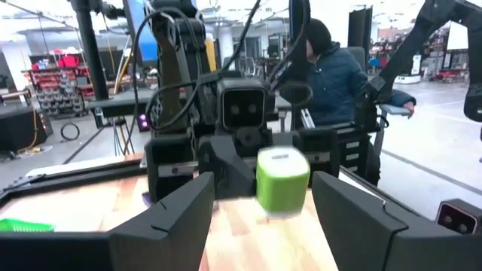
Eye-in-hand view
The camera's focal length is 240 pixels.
> How far must the fingertips go to be at the green plug-in cube, in meters?
0.024 metres
